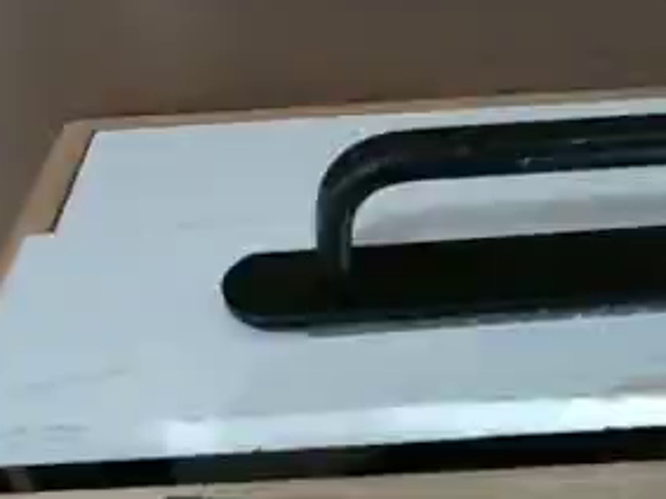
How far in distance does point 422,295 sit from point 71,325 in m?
0.080

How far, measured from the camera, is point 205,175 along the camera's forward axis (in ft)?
0.916

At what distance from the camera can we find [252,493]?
0.544 ft

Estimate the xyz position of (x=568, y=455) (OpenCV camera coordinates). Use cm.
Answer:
(4.3, 3.8, 17.4)

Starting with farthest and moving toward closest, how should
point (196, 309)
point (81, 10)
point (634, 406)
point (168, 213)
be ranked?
point (81, 10)
point (168, 213)
point (196, 309)
point (634, 406)

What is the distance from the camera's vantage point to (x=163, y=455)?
6.84 inches

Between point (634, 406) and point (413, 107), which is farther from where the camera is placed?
point (413, 107)

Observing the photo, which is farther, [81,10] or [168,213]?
[81,10]

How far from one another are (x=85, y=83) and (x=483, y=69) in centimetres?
14.4

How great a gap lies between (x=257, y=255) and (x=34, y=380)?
5.7 centimetres

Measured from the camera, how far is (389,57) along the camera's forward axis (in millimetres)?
332

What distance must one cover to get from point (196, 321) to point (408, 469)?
5.9 centimetres

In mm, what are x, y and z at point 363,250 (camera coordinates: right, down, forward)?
(6, 0, 201)

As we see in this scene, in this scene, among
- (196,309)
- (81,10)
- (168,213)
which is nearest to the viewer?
(196,309)

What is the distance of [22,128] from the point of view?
33.3 centimetres

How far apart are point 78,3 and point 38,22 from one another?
1.6cm

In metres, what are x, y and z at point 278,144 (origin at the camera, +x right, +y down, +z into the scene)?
(-0.018, -0.034, 0.296)

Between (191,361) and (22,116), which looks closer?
(191,361)

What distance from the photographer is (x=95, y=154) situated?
30.3 centimetres

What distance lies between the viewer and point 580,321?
18.5 cm

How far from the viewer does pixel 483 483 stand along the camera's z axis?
0.548ft

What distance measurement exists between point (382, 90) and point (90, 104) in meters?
0.107

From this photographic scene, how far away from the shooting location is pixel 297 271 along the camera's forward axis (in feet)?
0.658
